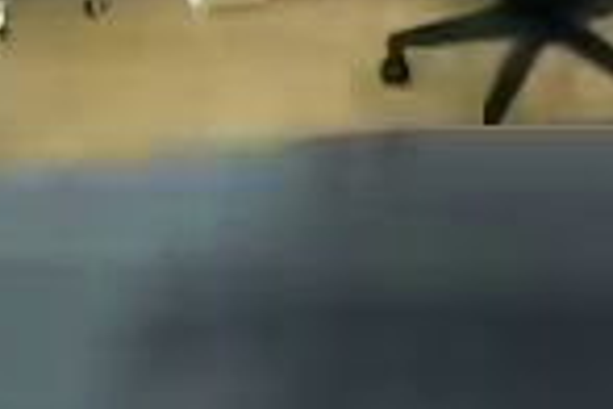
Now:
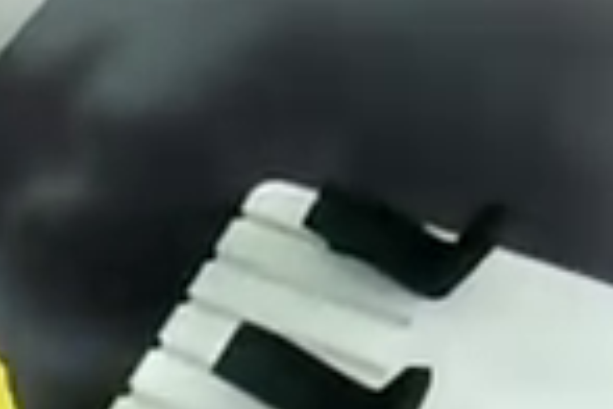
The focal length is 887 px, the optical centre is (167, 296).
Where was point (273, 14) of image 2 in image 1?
out of view
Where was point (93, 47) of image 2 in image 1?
out of view
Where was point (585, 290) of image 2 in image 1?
out of view
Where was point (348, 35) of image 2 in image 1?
out of view
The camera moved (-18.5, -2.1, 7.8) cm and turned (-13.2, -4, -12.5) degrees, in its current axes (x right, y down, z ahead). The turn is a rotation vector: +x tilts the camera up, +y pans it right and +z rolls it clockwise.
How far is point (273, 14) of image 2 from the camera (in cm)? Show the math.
In image 1: out of view, so can't triangulate
Estimated depth: about 40.2 cm
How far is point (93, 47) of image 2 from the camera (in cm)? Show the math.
In image 1: out of view, so can't triangulate
Estimated depth: about 42.7 cm
